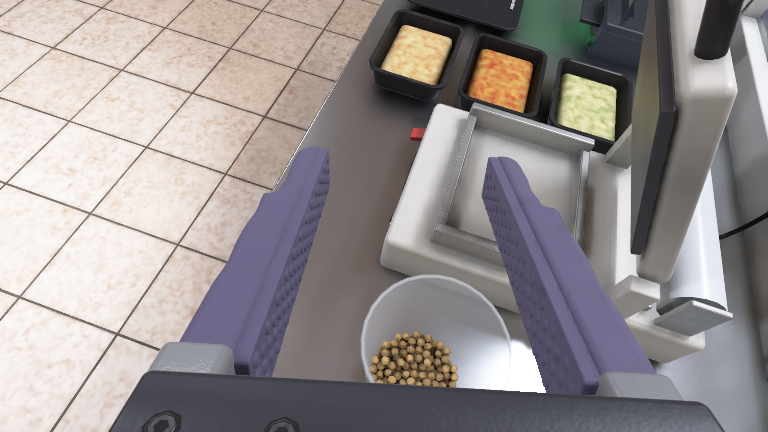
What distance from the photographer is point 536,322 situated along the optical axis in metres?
0.10

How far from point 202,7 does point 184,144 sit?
0.89m

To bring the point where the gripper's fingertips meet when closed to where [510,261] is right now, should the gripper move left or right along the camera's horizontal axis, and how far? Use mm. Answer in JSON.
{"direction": "right", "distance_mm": 27}

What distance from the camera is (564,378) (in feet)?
0.28

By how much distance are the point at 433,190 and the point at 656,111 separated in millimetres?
265

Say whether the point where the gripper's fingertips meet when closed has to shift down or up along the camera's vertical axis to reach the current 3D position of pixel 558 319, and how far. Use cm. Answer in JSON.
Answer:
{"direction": "down", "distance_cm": 3.8}

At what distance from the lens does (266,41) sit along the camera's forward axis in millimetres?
2098

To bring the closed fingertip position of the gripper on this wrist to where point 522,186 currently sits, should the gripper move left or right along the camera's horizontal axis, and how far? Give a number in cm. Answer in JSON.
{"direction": "right", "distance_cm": 3.6}

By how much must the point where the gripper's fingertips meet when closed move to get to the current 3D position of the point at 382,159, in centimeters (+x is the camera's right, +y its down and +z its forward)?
(-1.1, -6.5, 46.6)

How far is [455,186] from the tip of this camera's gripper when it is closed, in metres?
0.35

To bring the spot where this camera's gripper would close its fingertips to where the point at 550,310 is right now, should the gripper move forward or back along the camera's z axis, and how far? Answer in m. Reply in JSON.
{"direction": "back", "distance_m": 0.073}

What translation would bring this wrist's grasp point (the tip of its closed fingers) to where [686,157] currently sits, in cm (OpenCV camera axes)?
(20.1, -2.4, 13.6)

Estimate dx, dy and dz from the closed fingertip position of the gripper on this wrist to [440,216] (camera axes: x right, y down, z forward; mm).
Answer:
(54, 17, 319)

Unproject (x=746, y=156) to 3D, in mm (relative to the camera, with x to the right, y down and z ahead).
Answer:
(564, -93, 680)

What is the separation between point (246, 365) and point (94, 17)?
2.57 m

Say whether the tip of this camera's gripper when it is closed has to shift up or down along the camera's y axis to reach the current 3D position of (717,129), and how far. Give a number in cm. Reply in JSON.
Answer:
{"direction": "up", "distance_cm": 3.9}

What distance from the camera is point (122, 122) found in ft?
5.73

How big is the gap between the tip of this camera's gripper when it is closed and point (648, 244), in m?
0.32

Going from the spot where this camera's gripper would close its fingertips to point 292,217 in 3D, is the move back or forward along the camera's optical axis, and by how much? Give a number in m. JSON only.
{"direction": "back", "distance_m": 0.048}

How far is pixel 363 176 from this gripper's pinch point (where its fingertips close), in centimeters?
45.0
